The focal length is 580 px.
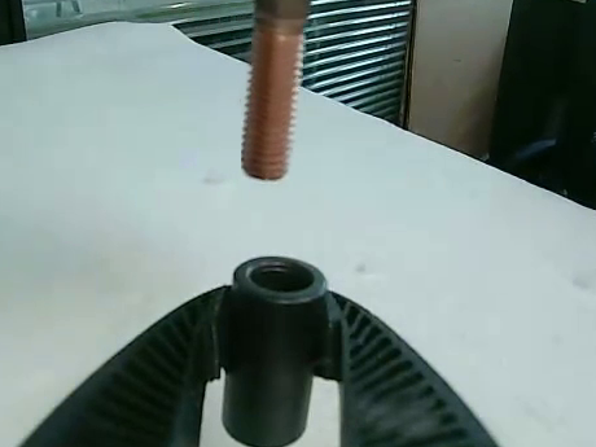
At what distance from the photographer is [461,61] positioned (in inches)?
59.70

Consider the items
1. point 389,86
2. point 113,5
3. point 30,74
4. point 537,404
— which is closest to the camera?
point 537,404

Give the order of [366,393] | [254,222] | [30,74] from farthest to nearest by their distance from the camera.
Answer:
[30,74], [254,222], [366,393]

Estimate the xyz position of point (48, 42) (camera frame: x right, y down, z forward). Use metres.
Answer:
(-0.268, -0.195, 0.625)

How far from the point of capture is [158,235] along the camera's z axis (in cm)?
35.6

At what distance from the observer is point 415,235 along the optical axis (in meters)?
0.388

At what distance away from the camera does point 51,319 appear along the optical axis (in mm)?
289

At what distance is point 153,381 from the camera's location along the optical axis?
0.100 metres

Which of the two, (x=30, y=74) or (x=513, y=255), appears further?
(x=30, y=74)

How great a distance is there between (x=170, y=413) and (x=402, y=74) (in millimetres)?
1347

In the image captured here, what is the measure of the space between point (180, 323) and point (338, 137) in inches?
15.78

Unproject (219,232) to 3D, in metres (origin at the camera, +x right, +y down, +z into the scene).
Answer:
(-0.049, 0.006, 0.366)

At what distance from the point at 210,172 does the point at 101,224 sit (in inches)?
3.81

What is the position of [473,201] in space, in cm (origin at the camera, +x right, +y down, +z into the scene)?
(13.0, -1.6, 43.5)

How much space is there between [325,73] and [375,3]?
0.599 ft

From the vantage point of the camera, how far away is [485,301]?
33.8cm

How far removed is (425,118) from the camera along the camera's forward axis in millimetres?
1482

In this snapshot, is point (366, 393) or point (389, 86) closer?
point (366, 393)

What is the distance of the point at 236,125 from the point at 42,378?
29.3 centimetres

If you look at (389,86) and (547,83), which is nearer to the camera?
(389,86)

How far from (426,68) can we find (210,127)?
102.6 cm

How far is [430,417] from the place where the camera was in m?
0.092

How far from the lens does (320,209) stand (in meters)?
0.403
